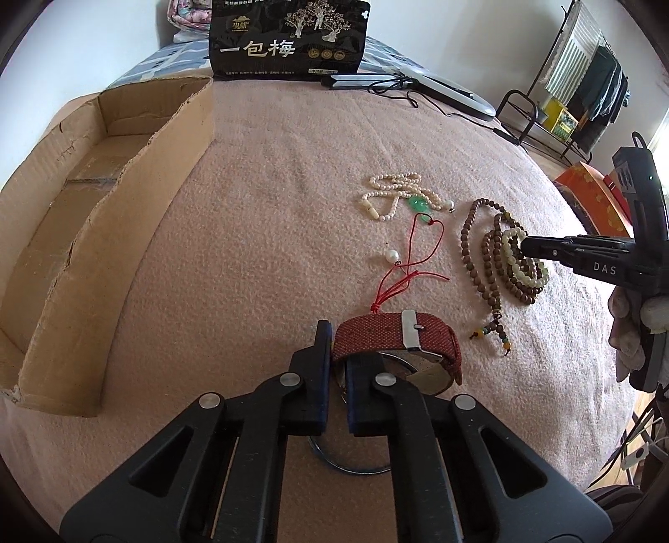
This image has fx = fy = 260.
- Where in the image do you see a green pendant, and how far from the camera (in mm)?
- [415, 203], 207 millimeters
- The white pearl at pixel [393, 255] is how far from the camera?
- It's about 165 millimeters away.
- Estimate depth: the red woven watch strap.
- 92 millimeters or so.
